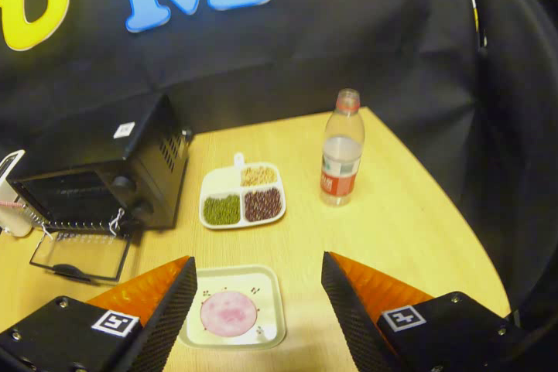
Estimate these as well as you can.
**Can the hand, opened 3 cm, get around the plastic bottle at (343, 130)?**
no

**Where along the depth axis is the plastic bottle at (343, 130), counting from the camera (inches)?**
about 12.3 in

